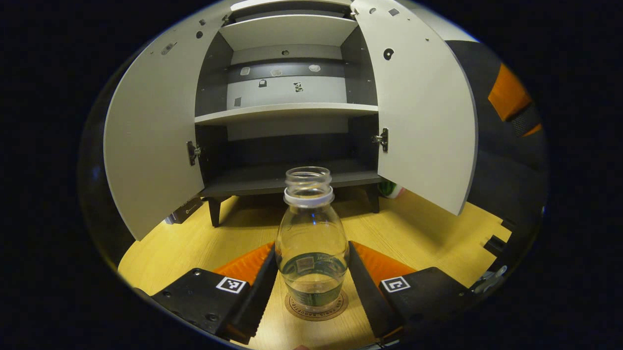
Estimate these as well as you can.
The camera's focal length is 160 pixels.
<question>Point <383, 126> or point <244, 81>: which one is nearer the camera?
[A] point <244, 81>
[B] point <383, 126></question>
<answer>B</answer>
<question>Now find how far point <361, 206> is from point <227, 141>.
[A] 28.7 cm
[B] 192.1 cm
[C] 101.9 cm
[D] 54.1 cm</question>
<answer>D</answer>
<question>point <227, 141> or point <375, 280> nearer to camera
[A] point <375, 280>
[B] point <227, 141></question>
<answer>A</answer>
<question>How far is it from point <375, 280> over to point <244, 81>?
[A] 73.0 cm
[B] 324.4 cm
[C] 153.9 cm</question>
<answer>A</answer>
